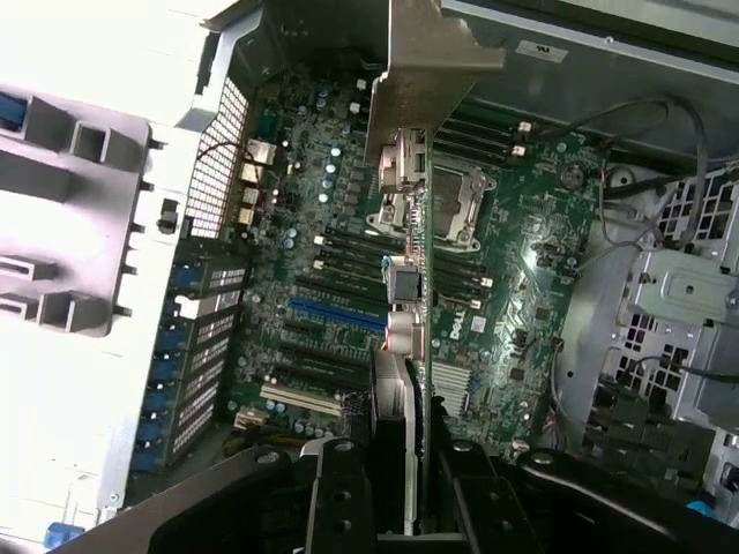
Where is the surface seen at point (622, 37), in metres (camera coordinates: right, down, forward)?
(0.142, -0.137, 0.251)

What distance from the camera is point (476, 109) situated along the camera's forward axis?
39.4 cm

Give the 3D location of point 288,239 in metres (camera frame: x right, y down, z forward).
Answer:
(-0.070, -0.038, 0.397)

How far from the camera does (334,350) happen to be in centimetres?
40.8

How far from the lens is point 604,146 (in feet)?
1.299

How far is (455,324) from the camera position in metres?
0.406

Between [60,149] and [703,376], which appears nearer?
[703,376]

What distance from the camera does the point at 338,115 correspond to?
0.395m

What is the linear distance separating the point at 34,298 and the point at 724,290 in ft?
1.896

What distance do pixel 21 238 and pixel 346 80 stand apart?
1.097ft

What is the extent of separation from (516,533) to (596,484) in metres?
0.028

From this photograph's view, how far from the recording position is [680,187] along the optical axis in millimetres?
389

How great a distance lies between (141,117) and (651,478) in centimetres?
52.2

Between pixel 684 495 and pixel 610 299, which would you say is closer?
pixel 684 495

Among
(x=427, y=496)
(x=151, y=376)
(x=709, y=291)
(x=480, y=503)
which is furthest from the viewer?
(x=709, y=291)

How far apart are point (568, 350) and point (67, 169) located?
0.493m

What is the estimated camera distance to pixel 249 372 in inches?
16.14

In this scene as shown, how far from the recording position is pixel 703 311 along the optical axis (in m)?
0.326

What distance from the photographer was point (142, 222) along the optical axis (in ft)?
1.389

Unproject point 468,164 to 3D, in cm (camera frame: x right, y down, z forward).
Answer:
(8.7, -10.3, 39.7)

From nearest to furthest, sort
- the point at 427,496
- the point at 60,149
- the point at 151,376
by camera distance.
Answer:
the point at 427,496, the point at 151,376, the point at 60,149

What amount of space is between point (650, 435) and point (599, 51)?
0.268 meters

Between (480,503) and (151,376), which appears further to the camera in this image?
(151,376)
